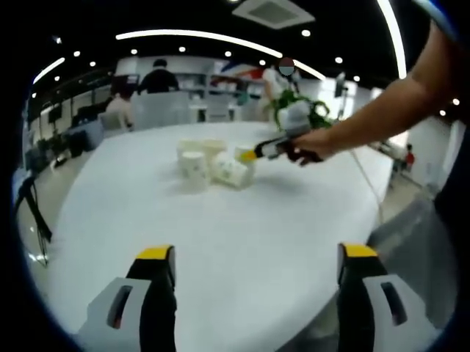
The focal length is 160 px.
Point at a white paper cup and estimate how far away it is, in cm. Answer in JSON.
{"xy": [193, 160], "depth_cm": 31.0}
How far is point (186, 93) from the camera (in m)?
0.981
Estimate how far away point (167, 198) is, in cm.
31.0
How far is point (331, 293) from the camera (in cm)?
16.1
